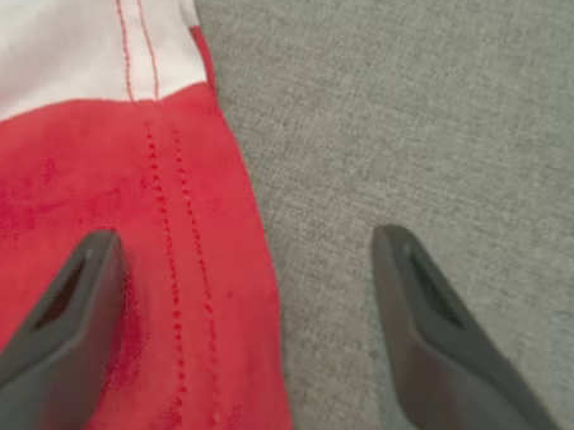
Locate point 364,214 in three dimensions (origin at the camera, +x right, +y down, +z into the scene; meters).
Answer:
(0.018, 0.000, 0.148)

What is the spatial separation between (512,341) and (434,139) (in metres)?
0.05

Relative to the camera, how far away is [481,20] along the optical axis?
18.7 centimetres

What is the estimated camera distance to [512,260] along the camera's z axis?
0.475 ft

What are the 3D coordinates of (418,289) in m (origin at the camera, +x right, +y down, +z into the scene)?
(0.020, 0.011, 0.097)

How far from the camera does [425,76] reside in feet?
0.57

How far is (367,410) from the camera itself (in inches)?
4.93

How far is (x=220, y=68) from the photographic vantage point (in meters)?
0.17

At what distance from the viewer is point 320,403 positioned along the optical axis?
0.412 feet

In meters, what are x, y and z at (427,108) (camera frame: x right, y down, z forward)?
(0.036, -0.028, 0.167)

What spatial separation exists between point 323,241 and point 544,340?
0.05m

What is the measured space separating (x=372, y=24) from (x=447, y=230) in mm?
69

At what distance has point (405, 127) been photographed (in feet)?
0.54

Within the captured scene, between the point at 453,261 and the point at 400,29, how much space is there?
0.07 m

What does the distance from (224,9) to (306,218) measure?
7.4 centimetres

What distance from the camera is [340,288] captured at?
5.42 inches

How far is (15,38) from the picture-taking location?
131 millimetres
